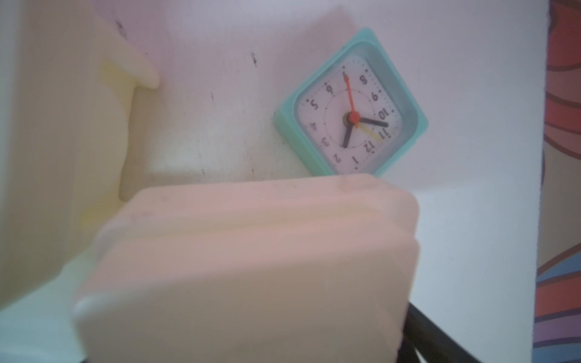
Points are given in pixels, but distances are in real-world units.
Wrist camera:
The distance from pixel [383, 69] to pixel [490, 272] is 180 millimetres.
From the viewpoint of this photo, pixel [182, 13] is 116 millimetres away.
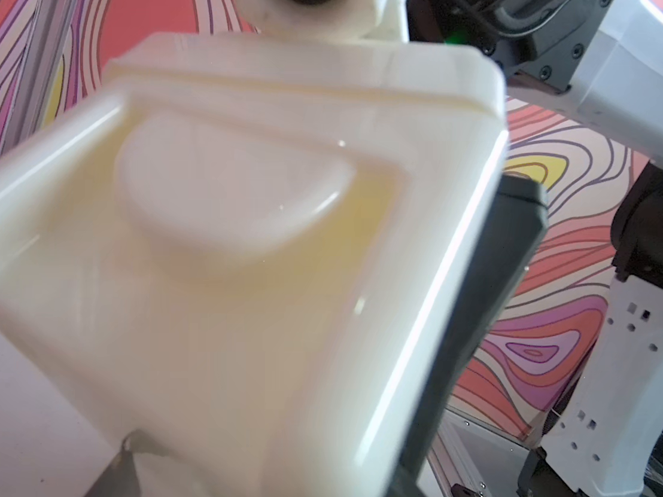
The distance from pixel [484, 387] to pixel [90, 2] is 875 millimetres.
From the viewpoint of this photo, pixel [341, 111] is 91 millimetres away.
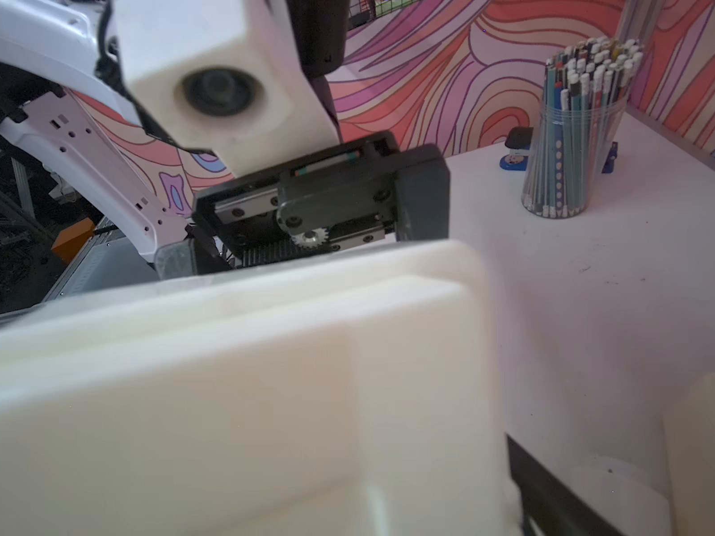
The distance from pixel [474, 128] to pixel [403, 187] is 619 millimetres.
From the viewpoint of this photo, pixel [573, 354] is 355 millimetres away.
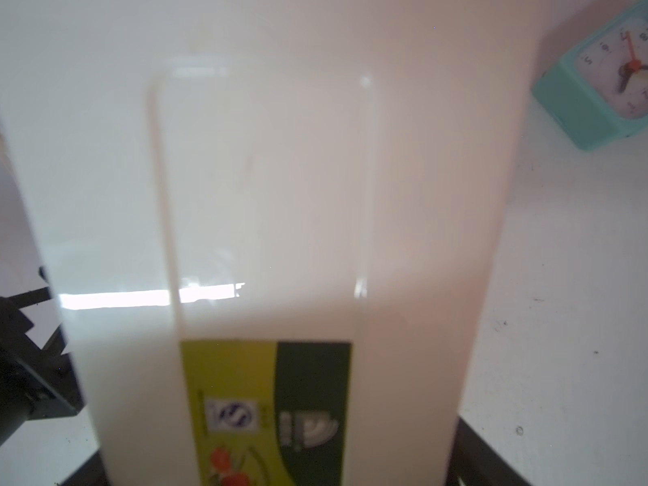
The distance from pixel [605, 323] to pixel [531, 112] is 152 millimetres.
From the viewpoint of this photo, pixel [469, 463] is 69 millimetres away.
